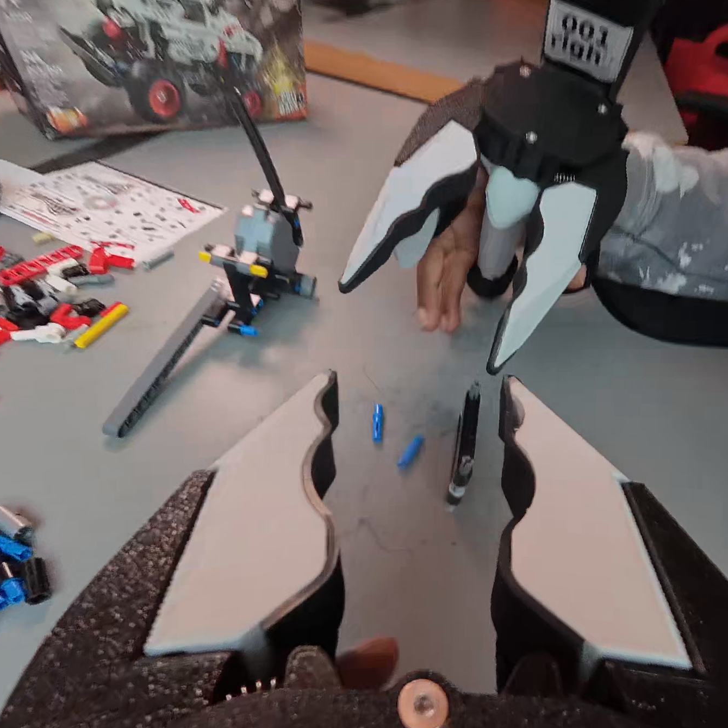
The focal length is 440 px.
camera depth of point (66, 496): 0.204 m
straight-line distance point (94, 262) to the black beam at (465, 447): 0.275 m
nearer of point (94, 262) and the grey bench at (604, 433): The grey bench at (604, 433)
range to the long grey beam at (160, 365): 0.250 m
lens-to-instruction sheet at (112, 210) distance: 0.389 m
